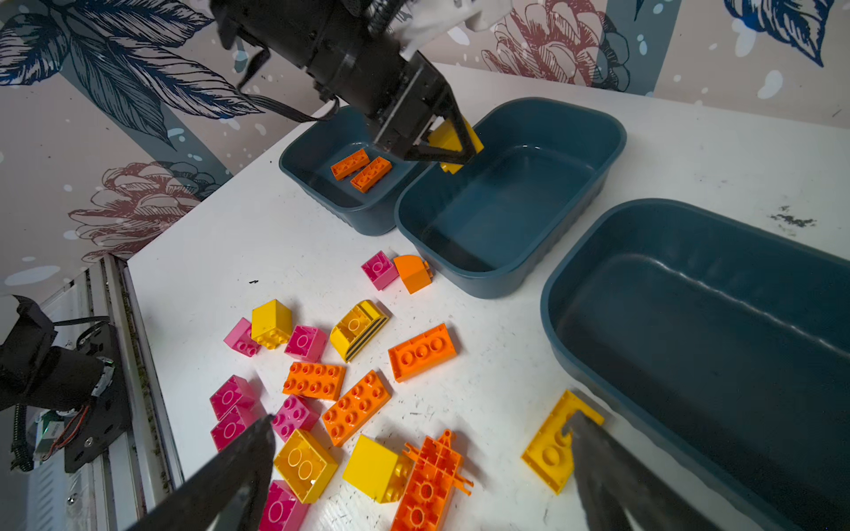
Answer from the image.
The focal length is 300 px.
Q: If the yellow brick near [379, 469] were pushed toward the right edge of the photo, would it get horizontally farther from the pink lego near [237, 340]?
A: yes
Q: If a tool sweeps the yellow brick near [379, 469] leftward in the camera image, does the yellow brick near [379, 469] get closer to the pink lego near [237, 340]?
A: yes
